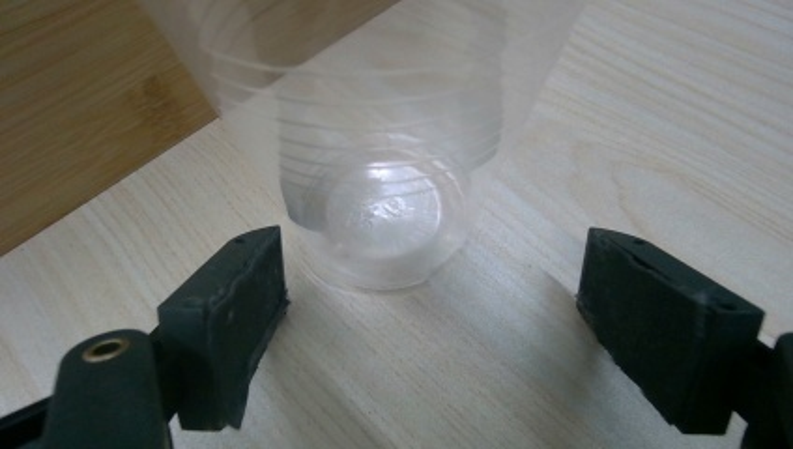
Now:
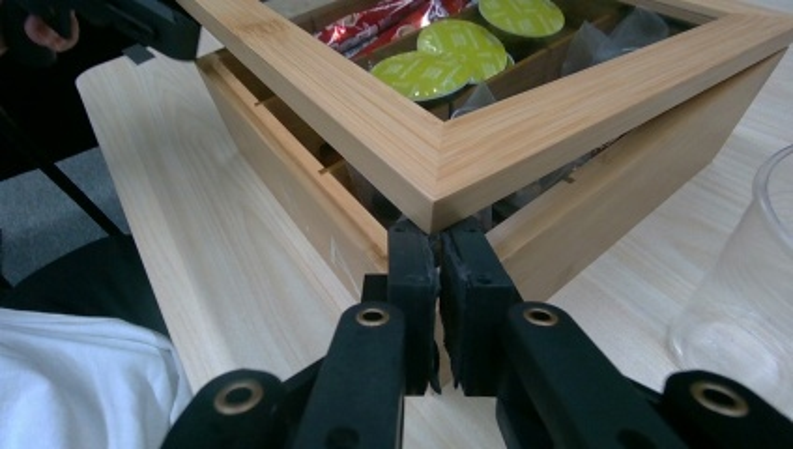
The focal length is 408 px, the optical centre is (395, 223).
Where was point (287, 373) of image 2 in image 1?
out of view
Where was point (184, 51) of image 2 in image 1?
moved
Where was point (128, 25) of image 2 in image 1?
moved
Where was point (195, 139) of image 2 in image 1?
out of view
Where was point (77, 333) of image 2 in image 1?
out of view
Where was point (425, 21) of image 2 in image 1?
out of view
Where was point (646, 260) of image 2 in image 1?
[328, 89]
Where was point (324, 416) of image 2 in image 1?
on the gripper
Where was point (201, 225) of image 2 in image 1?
out of view
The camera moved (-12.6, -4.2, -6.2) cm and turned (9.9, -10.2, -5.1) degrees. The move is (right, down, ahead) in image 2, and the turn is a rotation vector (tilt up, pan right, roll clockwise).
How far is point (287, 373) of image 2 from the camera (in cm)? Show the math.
Match in image 1: out of view, so can't triangulate
Estimated depth ≈ 19.4 cm
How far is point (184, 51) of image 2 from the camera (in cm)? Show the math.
Match in image 1: it moved, so can't triangulate
Estimated depth ≈ 22.1 cm
